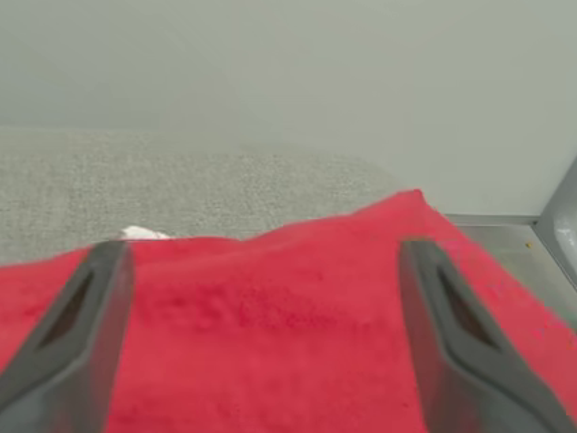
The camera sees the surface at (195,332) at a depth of 7.7 inches.
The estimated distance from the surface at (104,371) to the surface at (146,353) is 3.9 inches.
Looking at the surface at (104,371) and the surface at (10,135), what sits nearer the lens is the surface at (104,371).
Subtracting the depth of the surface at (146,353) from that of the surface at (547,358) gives 2.0 inches.
